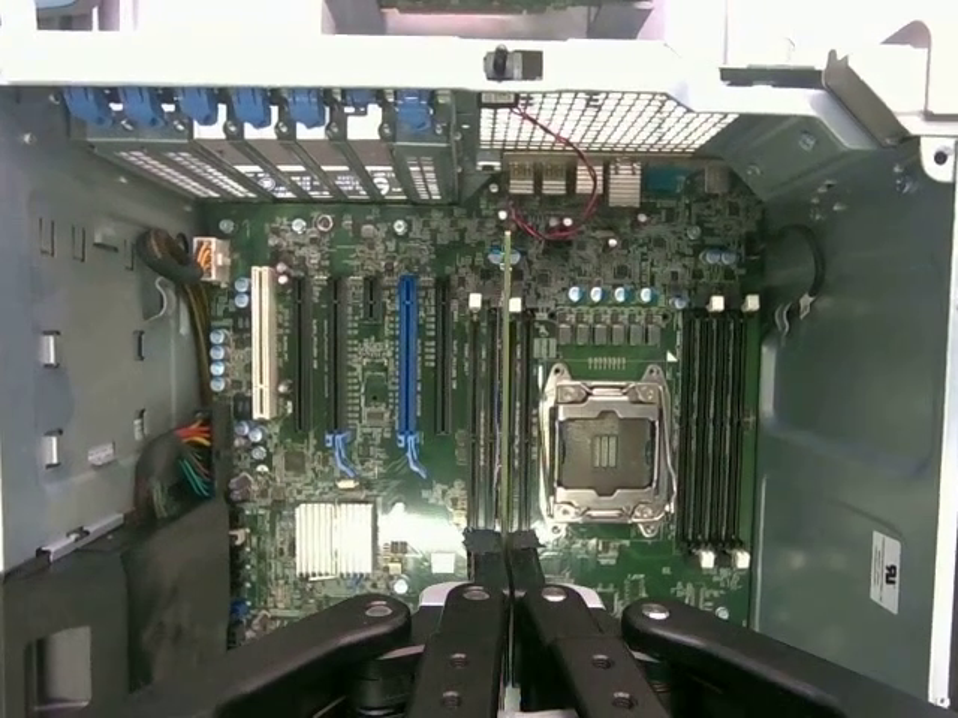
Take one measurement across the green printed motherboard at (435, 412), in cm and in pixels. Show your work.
Physical span: about 30.8 cm
Endpoints: (234, 419), (756, 402)
Apparent span = sqrt((756 - 234)^2 + (419 - 402)^2) = 522 px
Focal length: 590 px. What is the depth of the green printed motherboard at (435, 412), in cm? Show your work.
Distance from the camera = focal length * physical span / apparent span = 590 * 30.8 / 522 = 34.8 cm
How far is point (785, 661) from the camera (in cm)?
8.6
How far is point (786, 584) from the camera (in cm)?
32.2
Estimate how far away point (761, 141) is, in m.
0.256
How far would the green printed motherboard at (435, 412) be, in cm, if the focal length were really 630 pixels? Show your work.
Distance from the camera = focal length * physical span / apparent span = 630 * 30.8 / 522 = 37.2 cm
